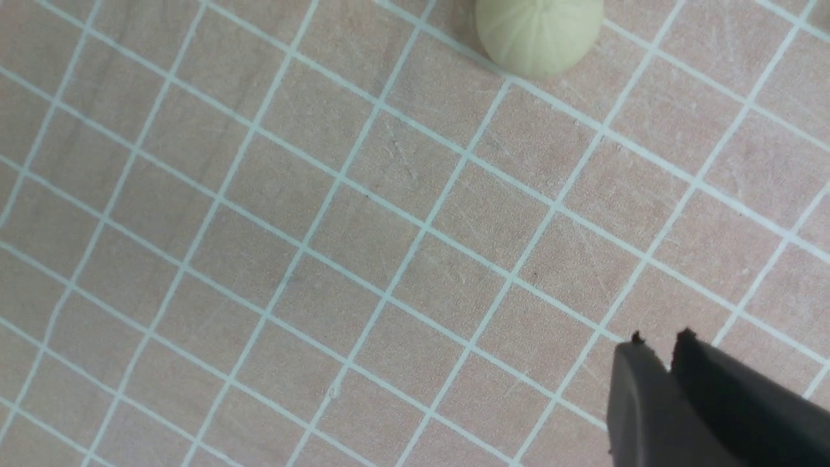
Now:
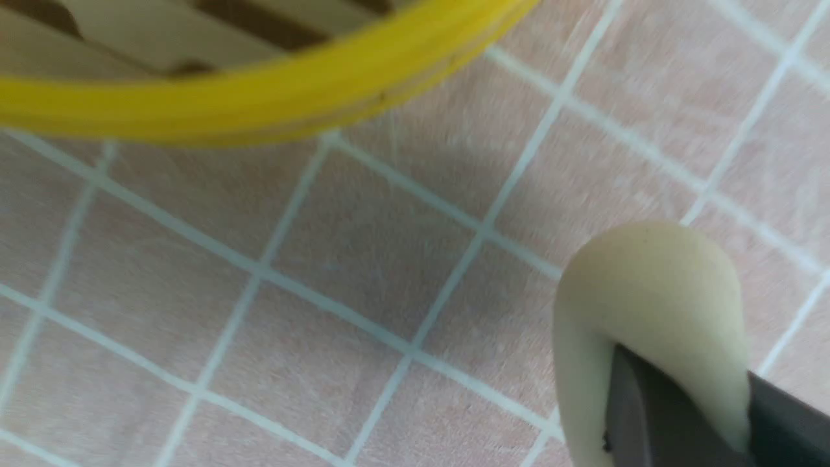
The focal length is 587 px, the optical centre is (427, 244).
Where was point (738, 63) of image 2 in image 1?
out of view
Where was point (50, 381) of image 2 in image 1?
[221, 51]
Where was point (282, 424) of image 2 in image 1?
[346, 82]
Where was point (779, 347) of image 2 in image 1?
[658, 31]
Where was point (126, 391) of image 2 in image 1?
[260, 59]
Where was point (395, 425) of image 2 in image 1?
[412, 85]
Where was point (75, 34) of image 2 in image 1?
out of view
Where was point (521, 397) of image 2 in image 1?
[489, 66]
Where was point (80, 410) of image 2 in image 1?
[235, 71]
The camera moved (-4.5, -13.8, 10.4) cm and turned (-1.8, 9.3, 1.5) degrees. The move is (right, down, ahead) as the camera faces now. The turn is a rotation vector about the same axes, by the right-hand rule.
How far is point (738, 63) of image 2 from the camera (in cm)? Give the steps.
Same point in image 1: out of view, so can't triangulate
Estimated depth ≈ 15.4 cm
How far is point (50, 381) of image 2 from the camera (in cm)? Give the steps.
Same point in image 1: (221, 51)
Lens distortion: small
Corrected for the turn = (221, 51) rotated by (1.8, -9.3, -1.5) degrees = (97, 22)
Shift in y = 22 - 381 = -359 px
Pixels from centre = 22 - 244 = -222 px
Depth = (focal length * move down - pixels from centre * move ahead) / shift = (587 * (-13.8) - (-222) * 10.4) / (-359) = (-8100.6 - (-2308.8)) / (-359) = -5791.8 / (-359) = 16.1 cm
